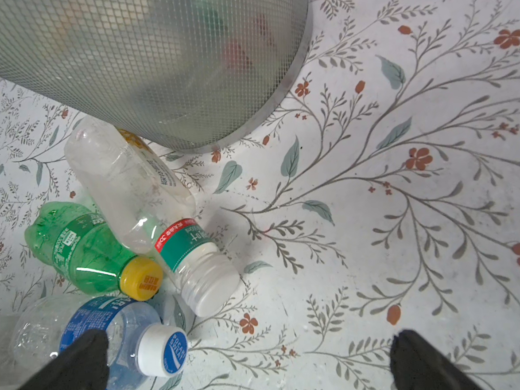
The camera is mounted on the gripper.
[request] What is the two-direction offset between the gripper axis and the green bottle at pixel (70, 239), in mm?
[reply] 155 mm left / 73 mm down
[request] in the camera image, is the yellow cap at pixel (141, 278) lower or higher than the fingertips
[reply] higher
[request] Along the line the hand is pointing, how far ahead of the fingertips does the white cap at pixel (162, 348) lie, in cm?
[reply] 7.2 cm
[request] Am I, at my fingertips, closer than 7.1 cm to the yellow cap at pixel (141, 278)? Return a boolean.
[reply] false
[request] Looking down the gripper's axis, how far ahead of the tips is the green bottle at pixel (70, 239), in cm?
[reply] 14.8 cm
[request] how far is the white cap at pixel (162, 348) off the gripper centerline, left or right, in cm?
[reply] 6.0 cm left
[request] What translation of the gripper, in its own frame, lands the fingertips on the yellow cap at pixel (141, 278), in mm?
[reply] 86 mm left / 85 mm down / 116 mm forward
